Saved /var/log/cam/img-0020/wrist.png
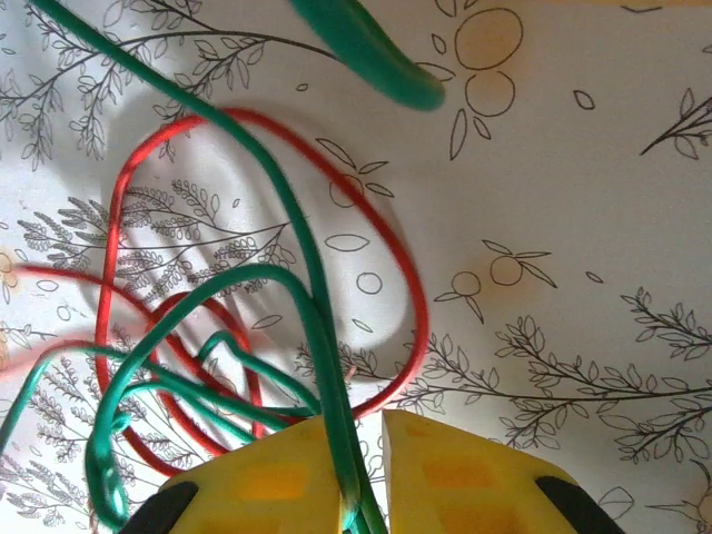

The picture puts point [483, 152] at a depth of 9 cm.
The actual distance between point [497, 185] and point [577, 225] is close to 2 cm.
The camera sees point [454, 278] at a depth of 10 cm.
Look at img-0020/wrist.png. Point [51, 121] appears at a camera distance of 13 cm.
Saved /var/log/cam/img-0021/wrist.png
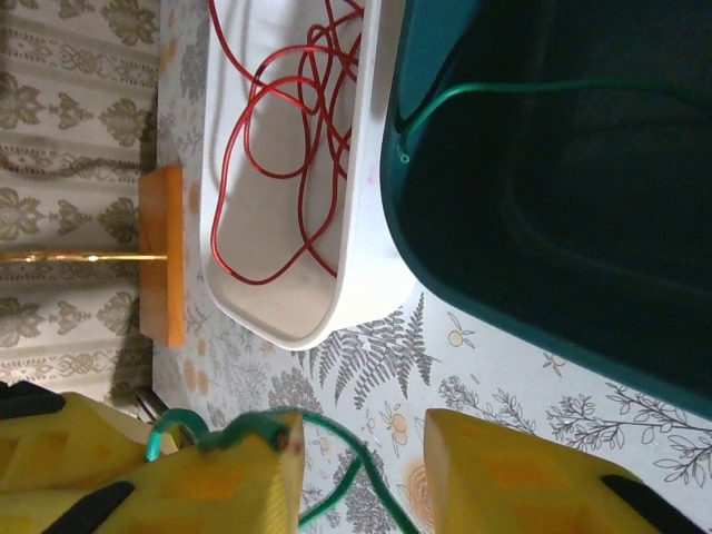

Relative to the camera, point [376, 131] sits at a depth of 18 cm.
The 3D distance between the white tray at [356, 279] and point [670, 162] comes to 12 cm.
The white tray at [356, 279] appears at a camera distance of 19 cm.
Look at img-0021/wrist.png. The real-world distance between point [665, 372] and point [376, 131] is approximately 13 cm.
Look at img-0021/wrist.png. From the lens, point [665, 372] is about 10 cm away.
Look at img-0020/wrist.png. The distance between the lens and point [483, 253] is 9 cm.
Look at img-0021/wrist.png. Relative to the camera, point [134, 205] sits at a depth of 64 cm.
